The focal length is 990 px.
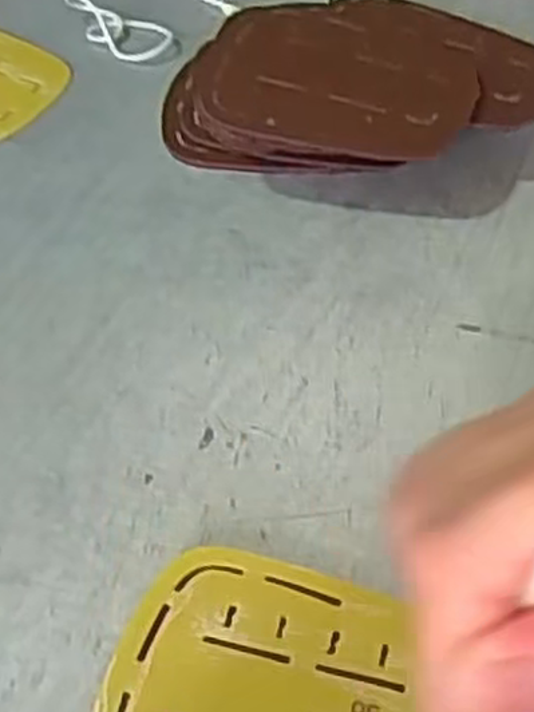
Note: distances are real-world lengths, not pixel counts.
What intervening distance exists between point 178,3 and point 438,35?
0.366 feet

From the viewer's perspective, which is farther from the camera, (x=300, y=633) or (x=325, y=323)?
(x=325, y=323)

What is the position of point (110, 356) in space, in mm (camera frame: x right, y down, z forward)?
(-43, 1, 283)

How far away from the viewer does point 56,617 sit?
224mm

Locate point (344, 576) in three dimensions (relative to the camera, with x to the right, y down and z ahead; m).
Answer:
(0.019, 0.053, 0.231)

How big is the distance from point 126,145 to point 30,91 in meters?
0.044

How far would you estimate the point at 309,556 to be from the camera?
23.6 centimetres

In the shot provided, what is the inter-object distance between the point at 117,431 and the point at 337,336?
0.070 m

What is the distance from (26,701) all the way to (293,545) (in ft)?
0.231

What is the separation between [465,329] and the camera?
29.1 centimetres

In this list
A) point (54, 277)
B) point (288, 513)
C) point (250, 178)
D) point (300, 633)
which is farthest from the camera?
point (250, 178)

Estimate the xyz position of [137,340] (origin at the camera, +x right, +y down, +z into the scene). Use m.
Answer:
(-0.036, -0.003, 0.287)

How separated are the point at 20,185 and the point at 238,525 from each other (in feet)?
0.493

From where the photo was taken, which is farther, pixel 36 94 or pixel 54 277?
pixel 36 94

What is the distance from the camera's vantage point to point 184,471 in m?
0.254

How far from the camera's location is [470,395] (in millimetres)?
271

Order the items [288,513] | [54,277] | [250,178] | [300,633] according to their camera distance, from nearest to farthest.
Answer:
[300,633]
[288,513]
[54,277]
[250,178]

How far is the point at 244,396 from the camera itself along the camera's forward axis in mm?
272

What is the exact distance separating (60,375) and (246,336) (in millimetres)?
53

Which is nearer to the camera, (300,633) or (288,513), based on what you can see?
(300,633)

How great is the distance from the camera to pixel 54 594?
8.98 inches

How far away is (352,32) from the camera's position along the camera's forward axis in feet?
1.168

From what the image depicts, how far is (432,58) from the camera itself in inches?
13.89
